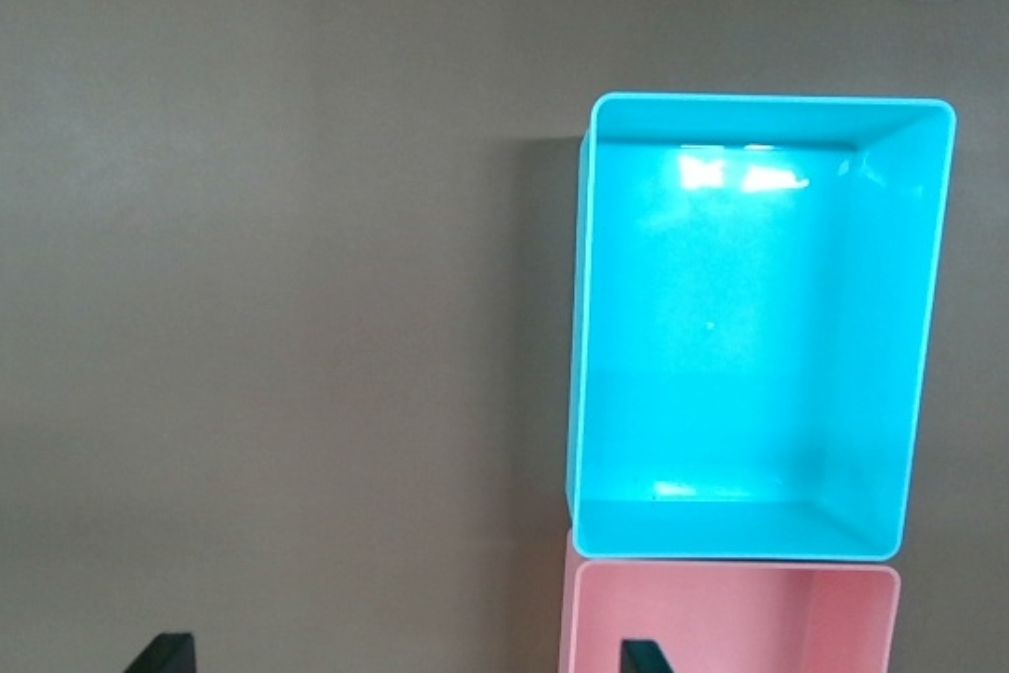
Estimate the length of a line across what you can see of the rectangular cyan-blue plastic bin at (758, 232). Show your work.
Real size ≈ 32.1 cm
Opposite edges: (750, 555), (769, 97)
Size in the image = √((769 - 750)² + (555 - 97)²) = 458 px
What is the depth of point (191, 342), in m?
0.594
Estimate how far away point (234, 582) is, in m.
0.629
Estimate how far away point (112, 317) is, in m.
0.591
